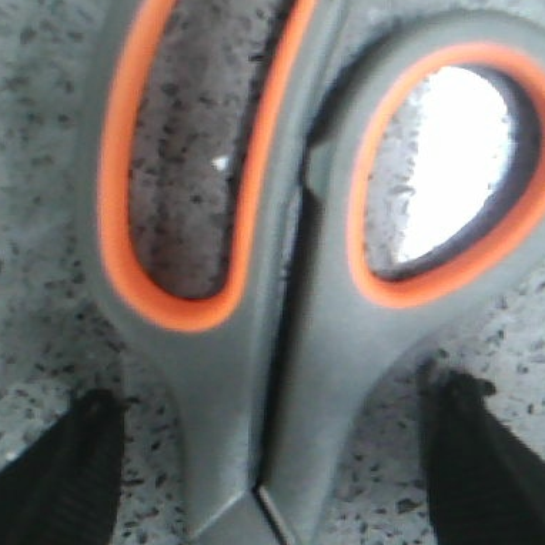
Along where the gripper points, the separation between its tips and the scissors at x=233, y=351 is 0.006 meters.
